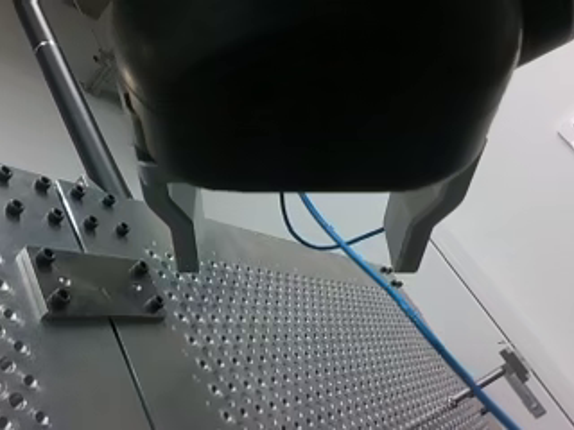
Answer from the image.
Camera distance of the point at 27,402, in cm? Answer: 25.8 centimetres.
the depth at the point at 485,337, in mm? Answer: 1356 millimetres.
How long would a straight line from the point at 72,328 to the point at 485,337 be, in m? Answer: 1.231 metres.
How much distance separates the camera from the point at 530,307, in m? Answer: 1.398 metres.
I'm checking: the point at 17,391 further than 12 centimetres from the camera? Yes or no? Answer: Yes.
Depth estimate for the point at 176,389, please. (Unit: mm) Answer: 348 millimetres.
